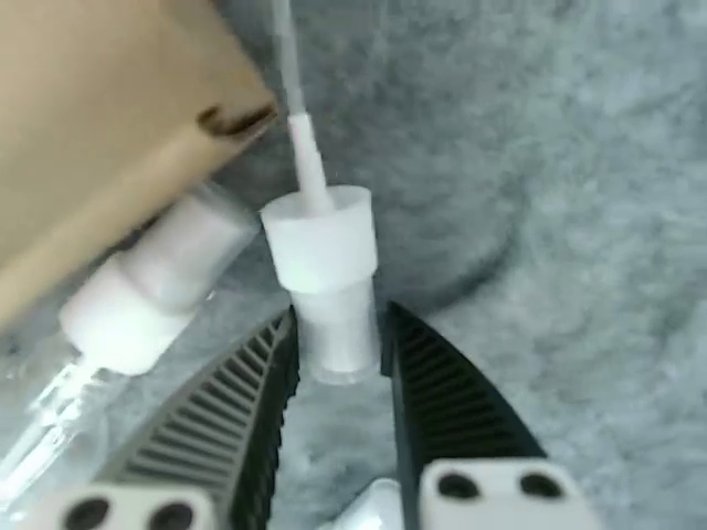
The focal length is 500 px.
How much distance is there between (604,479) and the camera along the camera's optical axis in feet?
0.451

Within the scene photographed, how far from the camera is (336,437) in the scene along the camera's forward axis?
13.6 cm

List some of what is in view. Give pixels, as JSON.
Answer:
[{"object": "cardboard box", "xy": [101, 122]}]

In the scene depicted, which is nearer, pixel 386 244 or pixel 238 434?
pixel 238 434

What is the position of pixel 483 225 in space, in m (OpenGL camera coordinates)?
(0.030, 0.010, -0.113)

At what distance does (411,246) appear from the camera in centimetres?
11.5

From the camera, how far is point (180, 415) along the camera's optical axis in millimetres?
93

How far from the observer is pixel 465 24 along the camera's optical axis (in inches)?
3.90

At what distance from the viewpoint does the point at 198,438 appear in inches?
3.50

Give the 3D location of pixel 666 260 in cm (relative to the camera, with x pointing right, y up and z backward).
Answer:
(7.2, 0.2, -11.5)

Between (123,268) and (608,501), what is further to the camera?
(608,501)

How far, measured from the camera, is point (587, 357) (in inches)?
4.89

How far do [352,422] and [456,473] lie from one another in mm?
60

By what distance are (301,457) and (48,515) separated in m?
0.077

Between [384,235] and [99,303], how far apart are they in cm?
6.4

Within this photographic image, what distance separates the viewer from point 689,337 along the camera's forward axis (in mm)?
121

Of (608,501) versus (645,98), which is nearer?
(645,98)
